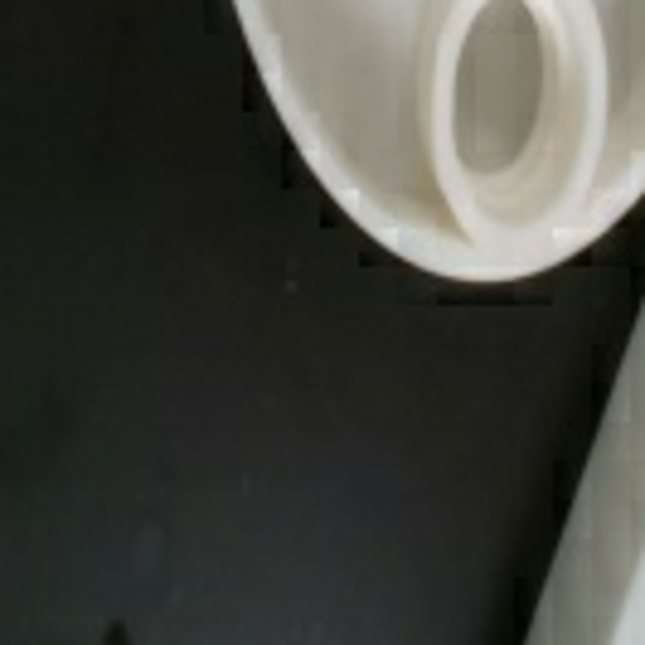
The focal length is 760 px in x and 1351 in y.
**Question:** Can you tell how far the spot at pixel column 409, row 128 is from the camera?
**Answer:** about 15.3 cm

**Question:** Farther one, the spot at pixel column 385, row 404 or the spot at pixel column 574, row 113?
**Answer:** the spot at pixel column 385, row 404

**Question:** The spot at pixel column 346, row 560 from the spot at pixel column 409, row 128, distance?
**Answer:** about 6.0 cm

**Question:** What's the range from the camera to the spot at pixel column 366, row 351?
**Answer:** about 17.2 cm

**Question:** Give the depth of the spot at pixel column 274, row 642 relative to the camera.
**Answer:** about 18.2 cm

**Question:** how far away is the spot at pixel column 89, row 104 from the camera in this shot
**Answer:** about 16.2 cm

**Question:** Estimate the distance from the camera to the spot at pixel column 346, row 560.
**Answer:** about 17.9 cm

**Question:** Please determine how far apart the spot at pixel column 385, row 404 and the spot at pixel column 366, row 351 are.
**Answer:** about 0.9 cm

